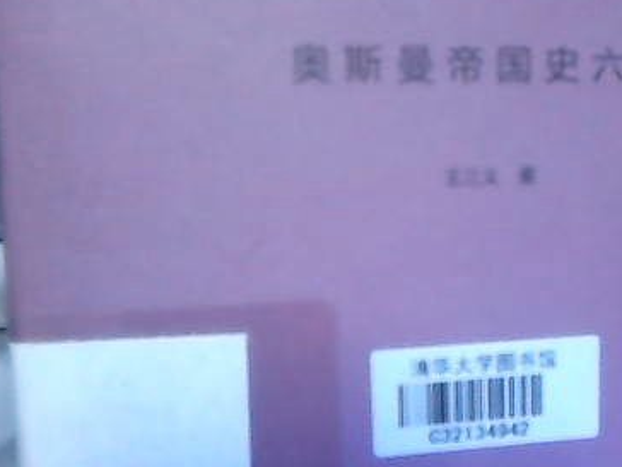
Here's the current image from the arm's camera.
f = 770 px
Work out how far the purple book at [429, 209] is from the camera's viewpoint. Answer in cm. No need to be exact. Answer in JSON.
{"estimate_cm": 13}

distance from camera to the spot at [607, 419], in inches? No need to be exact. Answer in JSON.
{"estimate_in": 5}

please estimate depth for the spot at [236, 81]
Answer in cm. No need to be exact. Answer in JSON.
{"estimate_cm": 12}

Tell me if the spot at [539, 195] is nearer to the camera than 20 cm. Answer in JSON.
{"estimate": true}

